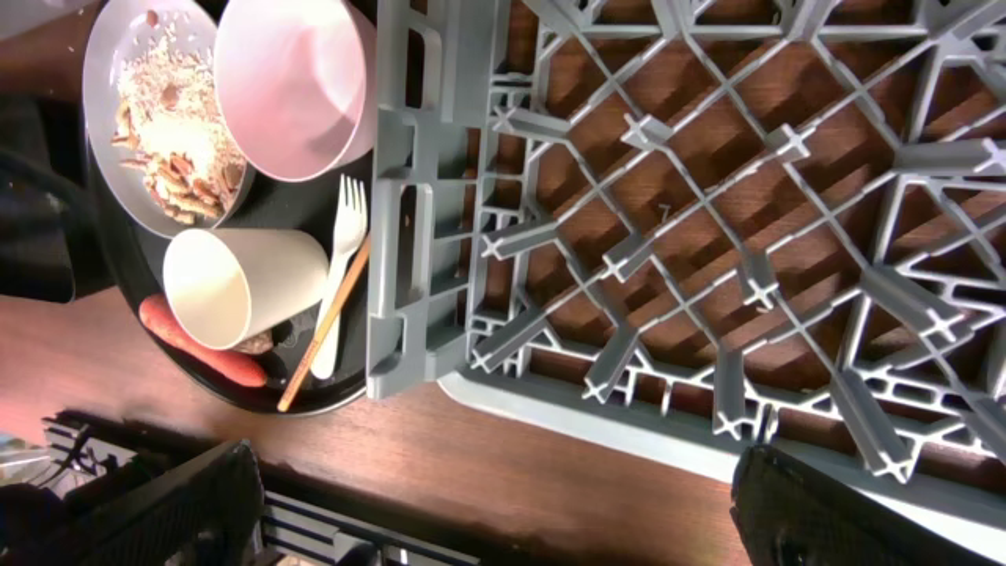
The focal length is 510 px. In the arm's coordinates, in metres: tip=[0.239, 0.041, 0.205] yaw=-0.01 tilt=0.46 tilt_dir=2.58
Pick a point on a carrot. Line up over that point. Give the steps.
Carrot: pixel (236, 367)
Where the gripper would land: (648, 278)
Error right in the image ≈ -0.316 m
Error up in the image ≈ -0.096 m
Image right, in the arm's axes = (cos(yaw), sin(yaw)) = (cos(-0.01), sin(-0.01)) = (1.000, -0.010)
Image up, in the arm's axes = (-sin(yaw), cos(yaw)) = (0.010, 1.000)
Move = error right × image right + error up × image up = -0.316 × (1.000, -0.010) + (-0.096) × (0.010, 1.000) = (-0.317, -0.093) m
Goal = tip + move = (0.239, 0.041) + (-0.317, -0.093) = (-0.078, -0.052) m
Distance to move = √((-0.317)² + (-0.093)²) = 0.330 m
Already lined up (within 0.02 m)? 0.330 ≥ 0.02, so no
